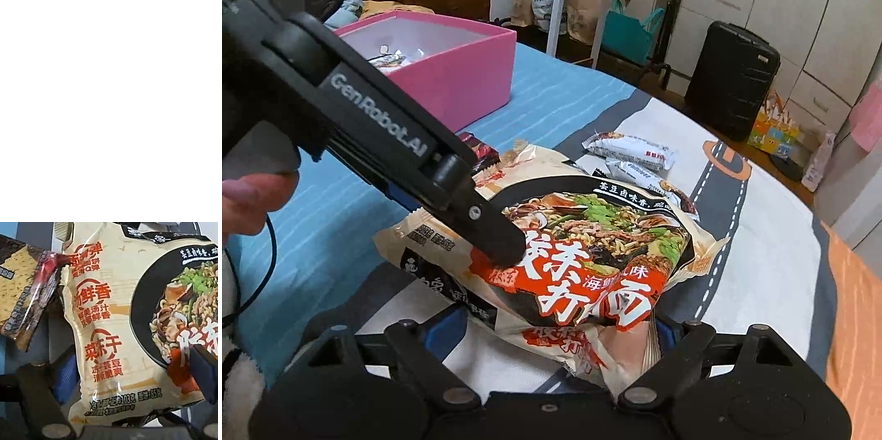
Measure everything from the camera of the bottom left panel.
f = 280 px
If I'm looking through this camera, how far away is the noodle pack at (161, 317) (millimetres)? Around 165 mm
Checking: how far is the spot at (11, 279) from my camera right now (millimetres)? Around 153 mm
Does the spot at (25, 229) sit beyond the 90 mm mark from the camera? Yes
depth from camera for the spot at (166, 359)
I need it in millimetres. Around 158 mm
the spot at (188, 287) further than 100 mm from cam Yes
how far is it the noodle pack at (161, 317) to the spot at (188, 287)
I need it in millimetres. Around 31 mm
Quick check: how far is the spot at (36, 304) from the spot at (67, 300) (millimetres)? Around 19 mm
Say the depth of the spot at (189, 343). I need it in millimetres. Around 167 mm
